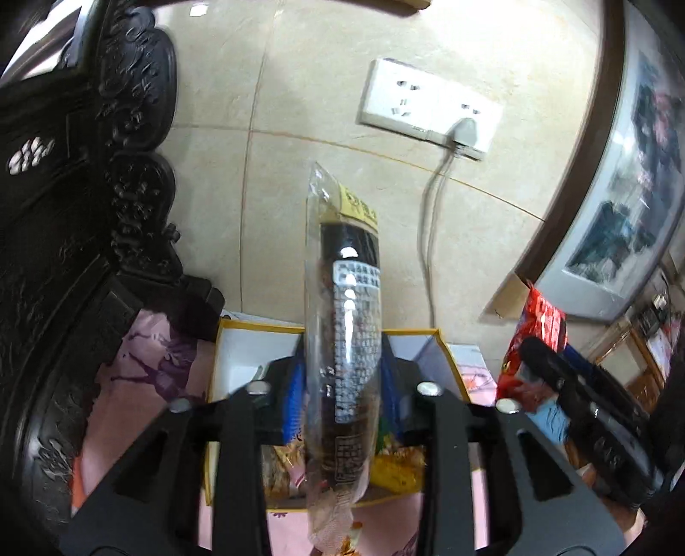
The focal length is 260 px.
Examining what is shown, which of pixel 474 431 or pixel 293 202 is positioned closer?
pixel 474 431

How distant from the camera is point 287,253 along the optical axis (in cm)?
39.4

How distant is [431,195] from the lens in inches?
13.24

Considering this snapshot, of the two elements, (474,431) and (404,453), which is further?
(404,453)

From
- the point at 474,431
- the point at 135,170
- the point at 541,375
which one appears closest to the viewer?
the point at 474,431

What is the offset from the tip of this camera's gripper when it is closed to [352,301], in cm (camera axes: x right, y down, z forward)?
(0.4, -2.4, -3.9)

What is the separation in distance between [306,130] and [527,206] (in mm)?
351

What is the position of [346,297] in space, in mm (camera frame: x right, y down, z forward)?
(1, 9, 91)

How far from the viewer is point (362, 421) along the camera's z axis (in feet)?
0.294

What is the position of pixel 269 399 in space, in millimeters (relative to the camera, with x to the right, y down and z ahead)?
(-23, 40, 73)

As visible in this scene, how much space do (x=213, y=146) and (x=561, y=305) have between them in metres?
0.728

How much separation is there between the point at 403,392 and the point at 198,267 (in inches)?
16.76

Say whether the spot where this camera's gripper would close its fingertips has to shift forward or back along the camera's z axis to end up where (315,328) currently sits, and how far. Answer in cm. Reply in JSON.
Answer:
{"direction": "back", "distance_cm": 4.1}

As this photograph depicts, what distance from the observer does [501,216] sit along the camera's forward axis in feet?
1.154

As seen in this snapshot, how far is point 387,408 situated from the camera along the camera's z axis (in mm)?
78

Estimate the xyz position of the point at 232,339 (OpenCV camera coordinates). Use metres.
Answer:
(-0.148, 0.091, 0.327)

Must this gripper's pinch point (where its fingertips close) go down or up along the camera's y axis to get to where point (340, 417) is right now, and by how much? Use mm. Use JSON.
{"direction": "down", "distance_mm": 18}

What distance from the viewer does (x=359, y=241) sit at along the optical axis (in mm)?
99

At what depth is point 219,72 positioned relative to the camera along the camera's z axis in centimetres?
22.5

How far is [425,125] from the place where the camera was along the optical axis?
10.72 inches

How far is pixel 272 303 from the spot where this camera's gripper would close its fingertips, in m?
0.351

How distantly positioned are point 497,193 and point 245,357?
0.449 m

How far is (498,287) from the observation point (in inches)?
17.47

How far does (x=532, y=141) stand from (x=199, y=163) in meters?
0.474

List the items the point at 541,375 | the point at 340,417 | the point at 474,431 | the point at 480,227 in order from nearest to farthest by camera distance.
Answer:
1. the point at 474,431
2. the point at 340,417
3. the point at 541,375
4. the point at 480,227

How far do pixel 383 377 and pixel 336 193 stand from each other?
72 millimetres

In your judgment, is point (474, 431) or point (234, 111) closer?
point (474, 431)
